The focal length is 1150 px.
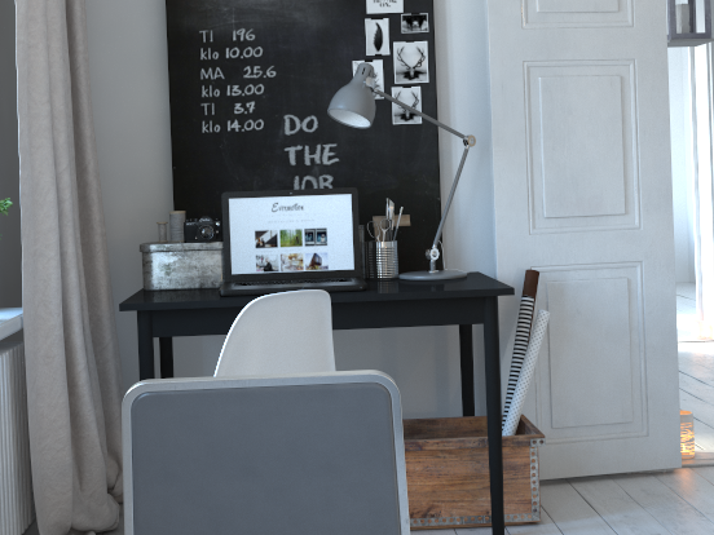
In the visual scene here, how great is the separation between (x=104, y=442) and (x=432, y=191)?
142 cm

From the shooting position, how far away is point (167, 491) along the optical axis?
5.85 ft

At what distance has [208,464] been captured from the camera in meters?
1.77

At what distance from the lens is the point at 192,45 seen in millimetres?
4003

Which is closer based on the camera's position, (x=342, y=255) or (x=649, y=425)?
(x=342, y=255)

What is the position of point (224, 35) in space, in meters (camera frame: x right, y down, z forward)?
(-0.47, -0.82, 4.01)

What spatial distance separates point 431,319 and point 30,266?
1.18m

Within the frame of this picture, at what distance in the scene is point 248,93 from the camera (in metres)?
4.03

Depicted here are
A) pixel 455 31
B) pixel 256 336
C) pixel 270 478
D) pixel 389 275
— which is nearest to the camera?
pixel 270 478

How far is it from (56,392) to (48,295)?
0.93 feet

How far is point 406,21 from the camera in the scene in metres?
4.04

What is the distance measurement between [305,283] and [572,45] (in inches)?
51.8

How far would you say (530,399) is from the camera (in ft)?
13.3

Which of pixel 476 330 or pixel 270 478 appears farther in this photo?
pixel 476 330

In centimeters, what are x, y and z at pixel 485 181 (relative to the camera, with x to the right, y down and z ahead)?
(47, -31, 415)

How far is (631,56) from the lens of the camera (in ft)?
13.3

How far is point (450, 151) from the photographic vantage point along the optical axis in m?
4.14

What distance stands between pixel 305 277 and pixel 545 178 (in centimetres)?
93

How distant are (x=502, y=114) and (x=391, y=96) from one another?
1.31 ft

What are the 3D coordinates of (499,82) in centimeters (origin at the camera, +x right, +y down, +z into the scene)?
(50, -64, 396)

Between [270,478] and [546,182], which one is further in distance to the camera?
[546,182]

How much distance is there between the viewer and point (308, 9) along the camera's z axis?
13.2 ft

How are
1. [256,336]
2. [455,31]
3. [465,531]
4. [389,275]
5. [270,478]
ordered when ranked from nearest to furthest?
1. [270,478]
2. [256,336]
3. [465,531]
4. [389,275]
5. [455,31]
